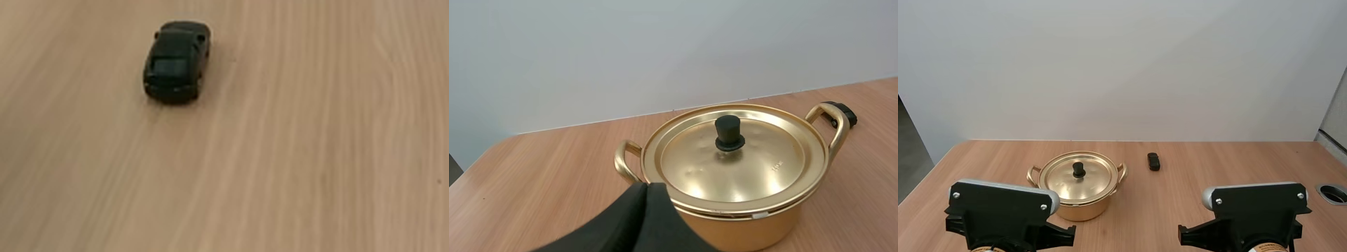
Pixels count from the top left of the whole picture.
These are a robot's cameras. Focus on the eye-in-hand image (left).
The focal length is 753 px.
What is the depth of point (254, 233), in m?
0.307
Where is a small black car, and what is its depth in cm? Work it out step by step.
Location: (176, 61)
Endpoints: (146, 55), (205, 69)
Span in the image = √((205 − 146)² + (69 − 55)²) = 61 px
Actual span ≈ 3.0 cm
Distance from the camera = focal length × actual span / span in the image = 753 × 3.0 / 61 = 37.0 cm
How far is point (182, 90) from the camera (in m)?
0.370
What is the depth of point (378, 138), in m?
0.364
